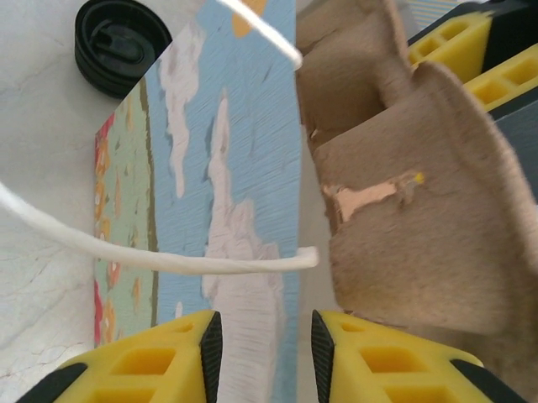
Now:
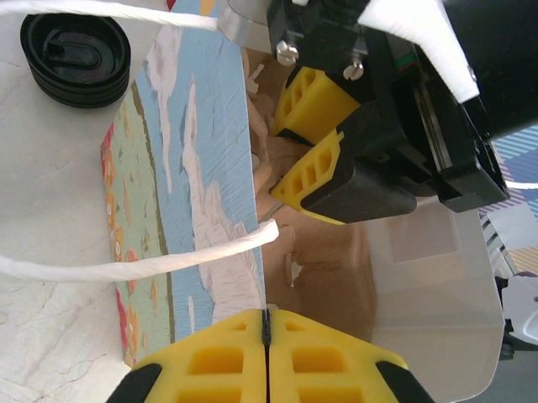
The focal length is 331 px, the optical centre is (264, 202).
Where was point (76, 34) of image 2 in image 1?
[125, 29]
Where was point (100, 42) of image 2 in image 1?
[146, 41]
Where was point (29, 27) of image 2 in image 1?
[86, 13]
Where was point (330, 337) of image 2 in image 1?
on the gripper
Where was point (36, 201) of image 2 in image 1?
[48, 176]
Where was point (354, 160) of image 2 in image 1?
moved
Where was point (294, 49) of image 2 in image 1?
moved
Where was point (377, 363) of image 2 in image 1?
on the gripper
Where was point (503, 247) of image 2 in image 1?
hidden
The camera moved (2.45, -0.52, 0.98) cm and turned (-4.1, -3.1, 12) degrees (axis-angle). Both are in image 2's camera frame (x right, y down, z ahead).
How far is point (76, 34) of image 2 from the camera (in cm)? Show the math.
Same point in image 1: (125, 29)
Lens distortion: small
With the camera's turn undone = (125, 29) rotated by (4.1, 3.1, -12) degrees = (105, 34)
Disparity in x = 105 - 76 = 29 px
Pixels from centre = 105 - 264 = -159 px
Depth = (focal length * move right - pixels from centre * move ahead) / disparity = (331 * 2.45 - (-159) * 0.98) / 29 = (810.95 - (-155.82)) / 29 = 966.77 / 29 = 33.3 cm
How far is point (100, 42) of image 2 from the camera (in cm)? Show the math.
Same point in image 1: (146, 41)
Lens distortion: small
With the camera's turn undone = (146, 41) rotated by (4.1, 3.1, -12) degrees = (128, 42)
Disparity in x = 128 - 100 = 28 px
Pixels from centre = 128 - 264 = -136 px
Depth = (focal length * move right - pixels from centre * move ahead) / disparity = (331 * 2.45 - (-136) * 0.98) / 28 = (810.95 - (-133.28)) / 28 = 944.23 / 28 = 33.7 cm
